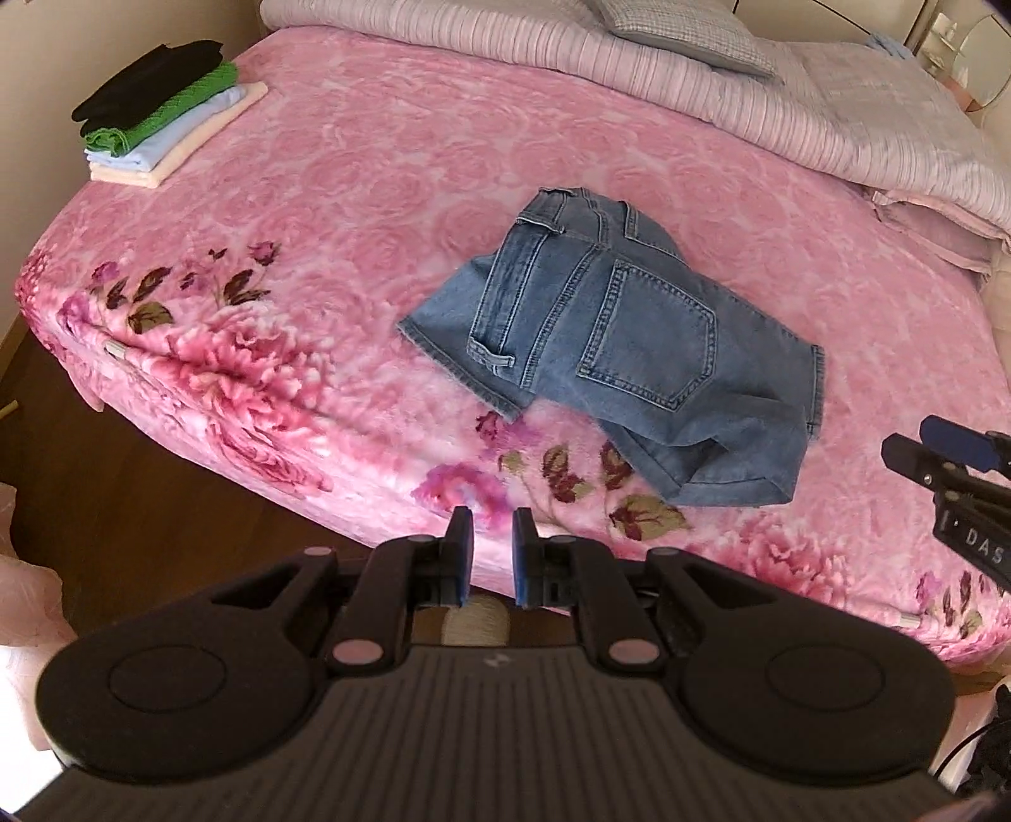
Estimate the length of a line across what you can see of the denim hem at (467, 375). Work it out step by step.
Real size ≈ 16.6 cm
Opposite edges: (398, 322), (519, 416)
Size in the image = √((519 − 398)² + (416 − 322)²) = 153 px
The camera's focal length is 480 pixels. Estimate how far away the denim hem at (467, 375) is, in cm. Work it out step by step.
Distance = focal length × real size ÷ size in the image = 480 × 16.6 ÷ 153 = 52.1 cm
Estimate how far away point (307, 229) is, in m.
0.57
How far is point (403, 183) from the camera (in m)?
0.63
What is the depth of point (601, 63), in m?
0.74
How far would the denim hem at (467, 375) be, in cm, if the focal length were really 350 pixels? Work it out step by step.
Distance = focal length × real size ÷ size in the image = 350 × 16.6 ÷ 153 = 38.0 cm
